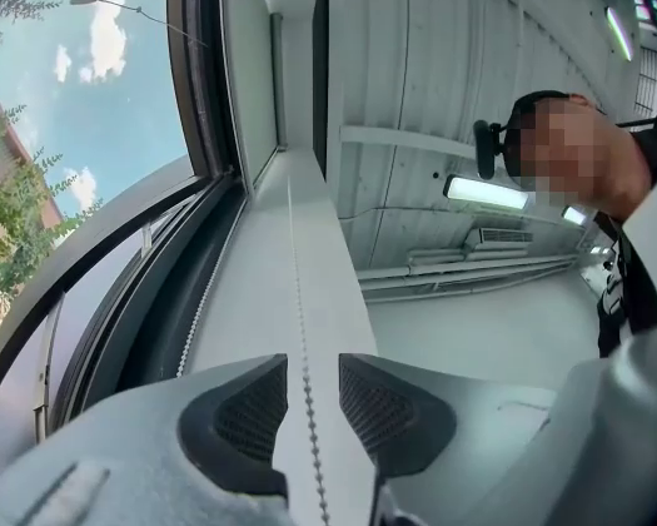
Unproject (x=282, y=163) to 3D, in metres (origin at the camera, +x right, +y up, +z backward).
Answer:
(-0.204, 0.457, -0.787)

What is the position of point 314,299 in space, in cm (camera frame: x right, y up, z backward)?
(-1.8, -5.1, -25.4)

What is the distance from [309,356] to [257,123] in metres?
0.695

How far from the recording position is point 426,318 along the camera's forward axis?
2.039m

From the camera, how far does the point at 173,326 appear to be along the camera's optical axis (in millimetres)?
168

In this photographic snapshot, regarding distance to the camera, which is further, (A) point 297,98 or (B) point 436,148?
(B) point 436,148

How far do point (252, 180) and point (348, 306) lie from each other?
0.428 m

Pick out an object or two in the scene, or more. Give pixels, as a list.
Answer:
- bead chain (298, 298)

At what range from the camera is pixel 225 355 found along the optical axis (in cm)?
18.8

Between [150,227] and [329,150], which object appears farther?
[329,150]

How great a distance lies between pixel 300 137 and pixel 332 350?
1179 millimetres

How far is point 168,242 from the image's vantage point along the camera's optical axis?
0.675ft

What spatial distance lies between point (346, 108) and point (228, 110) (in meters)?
1.125

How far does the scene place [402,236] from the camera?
1.977 metres

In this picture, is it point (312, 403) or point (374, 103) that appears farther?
point (374, 103)

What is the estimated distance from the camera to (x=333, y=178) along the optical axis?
50.83 inches

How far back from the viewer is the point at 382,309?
2094 mm

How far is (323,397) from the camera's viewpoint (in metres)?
0.165
